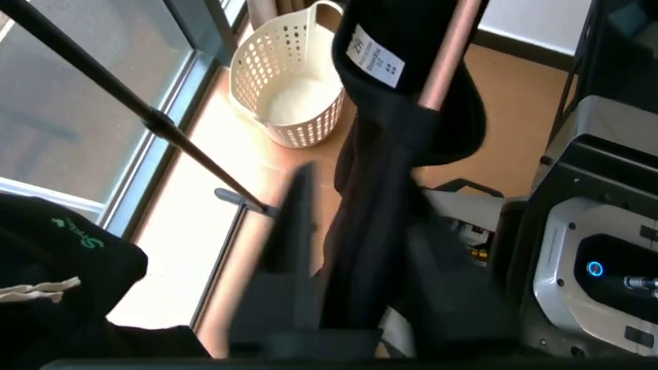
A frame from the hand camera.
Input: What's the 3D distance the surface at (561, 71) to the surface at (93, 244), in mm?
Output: Somewhere around 1681 mm.
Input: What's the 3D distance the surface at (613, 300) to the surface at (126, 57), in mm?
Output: Somewhere around 1368 mm.
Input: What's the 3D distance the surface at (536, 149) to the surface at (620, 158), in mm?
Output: Somewhere around 1031 mm.
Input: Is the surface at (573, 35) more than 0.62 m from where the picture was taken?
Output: yes
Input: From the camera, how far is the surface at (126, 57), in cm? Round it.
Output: Around 112 cm.
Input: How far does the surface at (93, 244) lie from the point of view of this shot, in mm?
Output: Depth: 608 mm.
